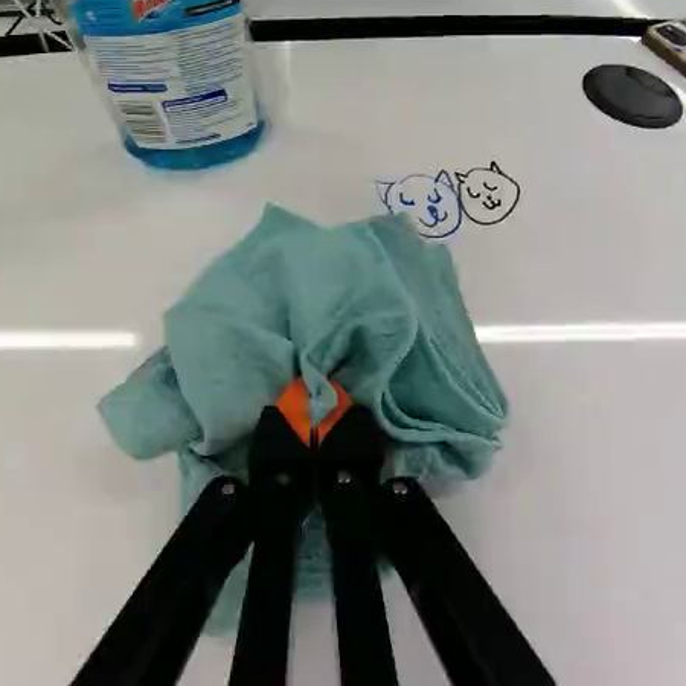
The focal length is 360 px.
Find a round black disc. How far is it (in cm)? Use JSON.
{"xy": [630, 95], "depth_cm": 32.4}
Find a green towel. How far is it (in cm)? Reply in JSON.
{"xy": [355, 304], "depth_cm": 14.9}
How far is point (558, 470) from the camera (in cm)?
19.9
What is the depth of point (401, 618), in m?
0.172
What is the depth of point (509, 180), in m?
0.285
